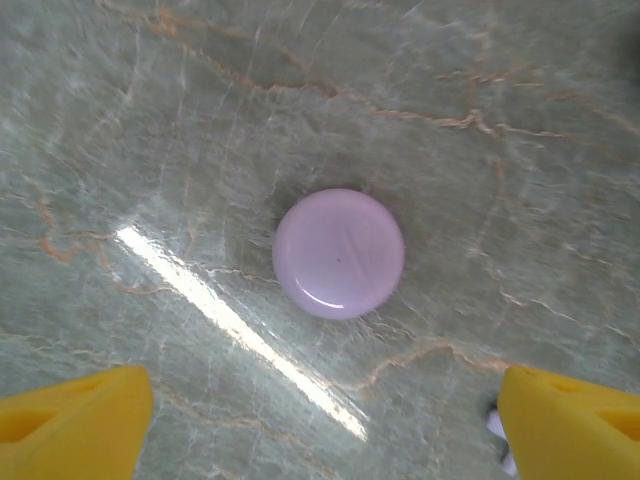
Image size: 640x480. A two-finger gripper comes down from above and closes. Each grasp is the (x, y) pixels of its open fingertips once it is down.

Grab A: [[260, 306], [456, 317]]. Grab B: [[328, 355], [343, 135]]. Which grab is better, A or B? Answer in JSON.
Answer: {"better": "B", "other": "slips"}

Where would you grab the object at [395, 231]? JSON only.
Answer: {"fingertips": [[248, 264], [425, 235]]}

